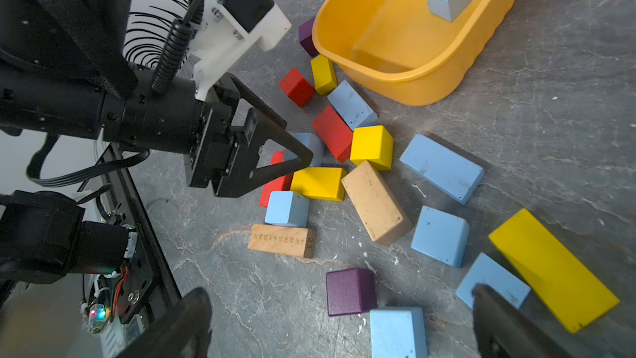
the purple cube located at (350, 291) horizontal offset from tool tip (millimeters; positive means left) = -6
the blue cube located at (397, 337) horizontal offset from tool tip (millimeters; count left as positive) = -37
TCP to the purple cube located at (350, 291) along tool axis (millimeters) = 71
